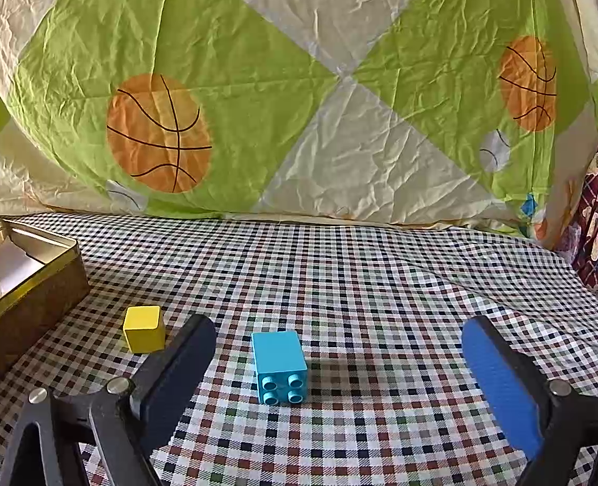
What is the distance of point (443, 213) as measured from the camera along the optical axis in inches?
17.72

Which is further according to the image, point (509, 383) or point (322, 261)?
point (322, 261)

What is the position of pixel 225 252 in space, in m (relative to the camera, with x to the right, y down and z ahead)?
(-0.087, 0.012, 0.375)

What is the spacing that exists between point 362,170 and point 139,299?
1.027 ft

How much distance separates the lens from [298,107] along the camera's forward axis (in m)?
0.378

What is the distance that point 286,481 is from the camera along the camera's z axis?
0.463 ft

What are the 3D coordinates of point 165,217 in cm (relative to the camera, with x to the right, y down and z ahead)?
(-20.0, -3.6, 45.4)

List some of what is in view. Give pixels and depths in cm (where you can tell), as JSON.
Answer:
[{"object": "yellow cube", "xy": [143, 329], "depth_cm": 21.4}, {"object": "tin", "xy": [19, 328]}, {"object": "blue brick", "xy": [279, 367], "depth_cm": 18.6}]

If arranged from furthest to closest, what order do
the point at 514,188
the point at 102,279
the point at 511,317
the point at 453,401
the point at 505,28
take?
the point at 514,188 → the point at 505,28 → the point at 102,279 → the point at 511,317 → the point at 453,401

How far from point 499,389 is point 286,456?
5.44 inches

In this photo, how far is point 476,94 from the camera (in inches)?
14.85

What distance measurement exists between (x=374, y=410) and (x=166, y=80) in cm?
41.2

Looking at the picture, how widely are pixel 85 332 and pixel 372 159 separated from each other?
15.24 inches

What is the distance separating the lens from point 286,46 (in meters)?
0.343

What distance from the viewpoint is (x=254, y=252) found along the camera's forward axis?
380mm

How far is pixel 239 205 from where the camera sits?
433 mm

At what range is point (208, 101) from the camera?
364mm

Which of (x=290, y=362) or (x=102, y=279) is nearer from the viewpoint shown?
(x=290, y=362)
